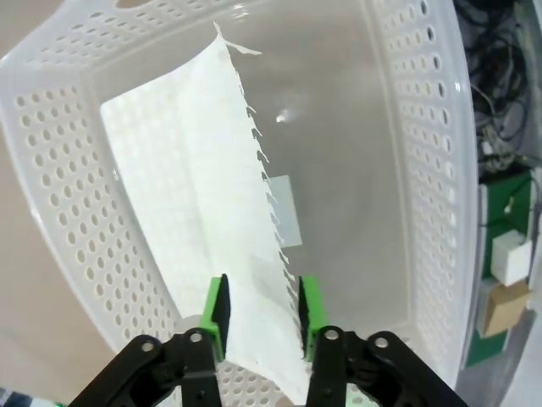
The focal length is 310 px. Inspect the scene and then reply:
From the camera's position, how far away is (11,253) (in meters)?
0.238

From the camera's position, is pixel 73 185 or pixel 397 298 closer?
pixel 73 185

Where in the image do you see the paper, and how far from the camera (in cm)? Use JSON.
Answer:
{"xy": [203, 186], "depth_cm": 19.4}

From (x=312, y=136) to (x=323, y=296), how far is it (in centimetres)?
11.8

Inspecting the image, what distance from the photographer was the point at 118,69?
0.166m

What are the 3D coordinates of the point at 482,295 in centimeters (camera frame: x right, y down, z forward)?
(84.7, 33.8, 100.7)

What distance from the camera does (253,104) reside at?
17.3 cm

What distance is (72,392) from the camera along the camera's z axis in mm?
338

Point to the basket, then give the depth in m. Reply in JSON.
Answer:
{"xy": [60, 169], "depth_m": 0.148}

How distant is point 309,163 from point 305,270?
0.077 m

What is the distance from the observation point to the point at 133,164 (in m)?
0.190

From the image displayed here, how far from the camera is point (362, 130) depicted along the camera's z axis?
0.574 feet

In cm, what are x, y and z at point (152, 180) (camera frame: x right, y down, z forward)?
(-7.9, -2.1, 19.4)

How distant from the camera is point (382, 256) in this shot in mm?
207

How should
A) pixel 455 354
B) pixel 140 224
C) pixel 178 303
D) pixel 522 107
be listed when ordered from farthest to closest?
pixel 522 107 > pixel 178 303 > pixel 140 224 > pixel 455 354

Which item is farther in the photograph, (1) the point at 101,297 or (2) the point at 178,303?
(2) the point at 178,303

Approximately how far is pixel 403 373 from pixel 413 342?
0.554ft

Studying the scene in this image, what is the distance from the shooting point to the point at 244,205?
19.4 cm

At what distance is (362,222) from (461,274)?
0.258 feet
